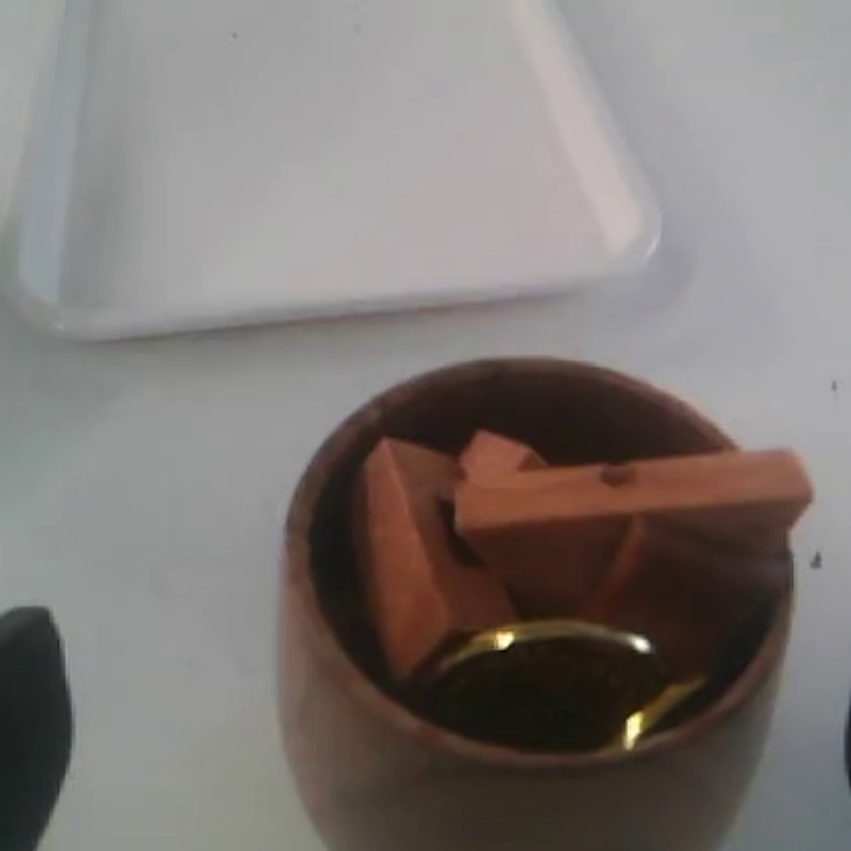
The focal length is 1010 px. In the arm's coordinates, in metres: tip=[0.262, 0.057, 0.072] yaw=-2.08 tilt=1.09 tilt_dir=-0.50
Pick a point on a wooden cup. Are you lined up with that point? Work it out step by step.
Wooden cup: pixel (517, 841)
Where the gripper would land if lowered straight down: (464, 754)
Gap right in the picture ≈ 0.007 m
Gap up in the picture ≈ -0.010 m
Picture right, in the arm's axes = (cos(yaw), sin(yaw)) = (cos(-2.08), sin(-2.08)) = (-0.487, -0.873)
Picture up, in the arm's axes = (-sin(yaw), cos(yaw)) = (0.873, -0.487)
Move = gap right × picture right + gap up × picture up = 0.007 × (-0.487, -0.873) + (-0.010) × (0.873, -0.487) = (-0.012, -0.001) m
Goal = tip + move = (0.262, 0.057) + (-0.012, -0.001) = (0.250, 0.056) m
Distance to move = √((-0.012)² + (-0.001)²) = 0.012 m
Lined up (within 0.02 m)? 0.012 < 0.02, so yes
